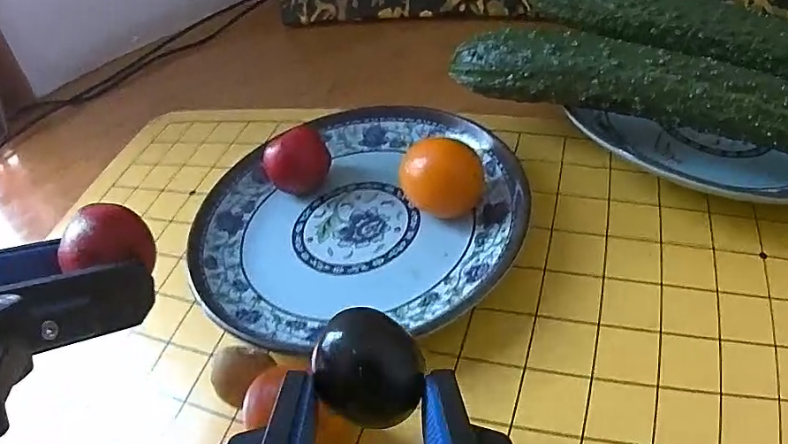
Query: Find the true width of the orange at 442,173.
Options: 2.1 centimeters | 3.5 centimeters
Result: 3.5 centimeters
Query: What's the depth of the orange at 442,173 in this frame?
Options: 9.8 centimeters | 20.8 centimeters
Result: 20.8 centimeters
Query: Tell which is farther away: the blue-patterned plate at 275,261 or the yellow grid board at 672,348.
Options: the blue-patterned plate | the yellow grid board
Result: the blue-patterned plate
